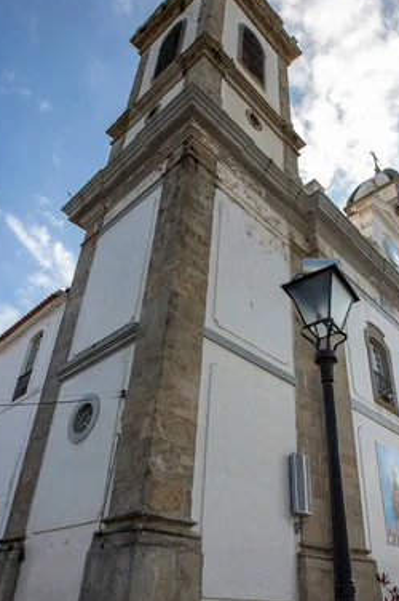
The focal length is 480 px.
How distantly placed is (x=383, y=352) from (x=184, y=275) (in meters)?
7.43

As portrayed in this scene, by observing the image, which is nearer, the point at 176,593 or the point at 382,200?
the point at 176,593

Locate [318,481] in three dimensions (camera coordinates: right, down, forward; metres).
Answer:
(1.96, 2.99, 7.60)

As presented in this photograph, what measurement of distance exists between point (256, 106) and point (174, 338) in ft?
27.2

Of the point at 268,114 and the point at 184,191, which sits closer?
the point at 184,191

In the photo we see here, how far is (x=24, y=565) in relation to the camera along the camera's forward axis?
6.92 m

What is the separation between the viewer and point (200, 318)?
7155 mm

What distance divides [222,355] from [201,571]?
3.06 metres

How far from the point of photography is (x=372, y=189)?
22.9 metres

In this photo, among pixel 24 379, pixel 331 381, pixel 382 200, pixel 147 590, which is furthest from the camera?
pixel 382 200

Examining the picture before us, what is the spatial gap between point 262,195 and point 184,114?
2237mm

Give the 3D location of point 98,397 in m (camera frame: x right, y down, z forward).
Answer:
(-1.51, 1.47, 7.28)

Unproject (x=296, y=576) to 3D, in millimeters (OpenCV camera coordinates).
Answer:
(1375, 3929, 6450)

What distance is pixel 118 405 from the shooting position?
662 centimetres

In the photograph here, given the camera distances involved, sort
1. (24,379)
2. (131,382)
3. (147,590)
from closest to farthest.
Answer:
(147,590), (131,382), (24,379)

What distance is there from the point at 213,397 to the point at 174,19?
501 inches

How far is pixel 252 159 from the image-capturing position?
1036cm

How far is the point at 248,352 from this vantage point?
772 centimetres

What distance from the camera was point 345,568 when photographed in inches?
89.8

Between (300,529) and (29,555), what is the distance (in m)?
4.03

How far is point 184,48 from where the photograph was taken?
43.9 feet

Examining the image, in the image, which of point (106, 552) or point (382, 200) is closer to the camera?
point (106, 552)

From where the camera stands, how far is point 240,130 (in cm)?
1015
